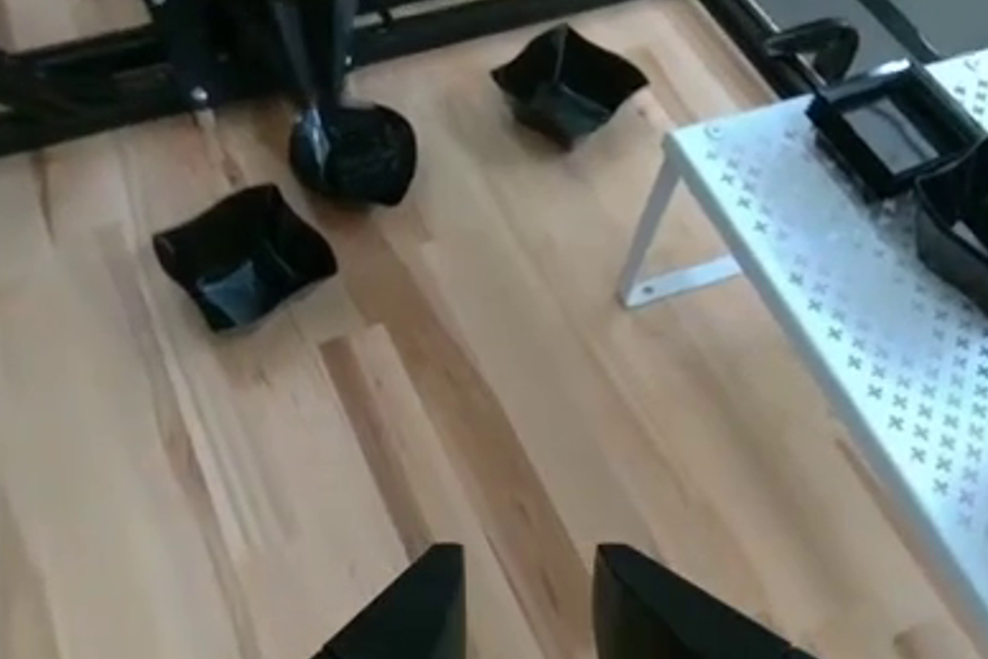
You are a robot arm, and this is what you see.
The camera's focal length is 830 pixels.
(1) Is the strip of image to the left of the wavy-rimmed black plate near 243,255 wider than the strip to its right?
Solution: No
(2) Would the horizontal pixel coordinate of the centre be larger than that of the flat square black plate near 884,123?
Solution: No
